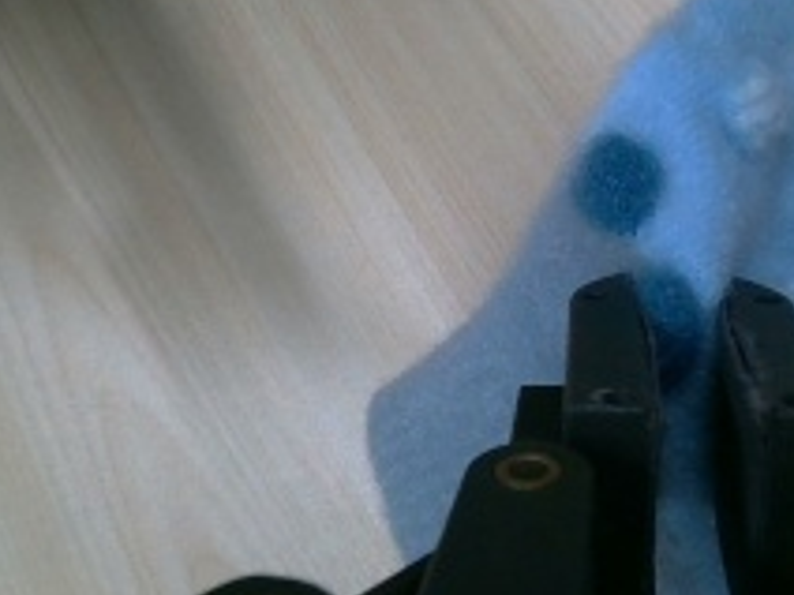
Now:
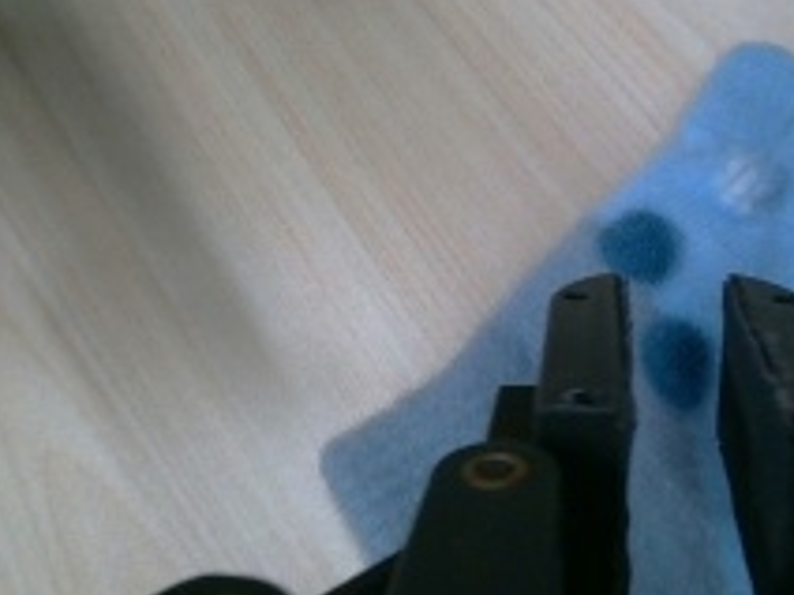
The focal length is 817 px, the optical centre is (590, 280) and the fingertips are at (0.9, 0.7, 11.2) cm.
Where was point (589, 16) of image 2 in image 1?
[627, 14]
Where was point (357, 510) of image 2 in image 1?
[388, 459]
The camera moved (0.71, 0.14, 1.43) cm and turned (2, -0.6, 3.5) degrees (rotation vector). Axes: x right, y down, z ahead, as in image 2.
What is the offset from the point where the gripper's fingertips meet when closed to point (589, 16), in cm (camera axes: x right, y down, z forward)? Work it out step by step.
Match in image 1: (627, 14)
Lens distortion: small
With the camera's turn undone = (627, 14) rotated by (-2, 0.6, -3.5) degrees = (620, 43)
Disparity in x = 620 - 589 = 31 px
Pixels from centre = 620 - 590 = 30 px
Depth = (focal length * move right - pixels from centre * move ahead) / disparity = (817 * 0.71 - 30 * 1.43) / 31 = (580.07 - 42.9) / 31 = 537.17 / 31 = 17.3 cm
Right of the camera = (x - centre x) * depth / focal length = (589 - 590) * 17.3 / 817 = 0.0 cm
Down from the camera = (y - centre y) * depth / focal length = (16 - 280) * 17.3 / 817 = -5.6 cm
Offset = (right, down, depth) - fingertips = (0.0, -5.6, 17.3) - (0.9, 0.7, 11.2) = (-0.9, -6.3, 6.1) cm
Is that point where the fingertips would close? no
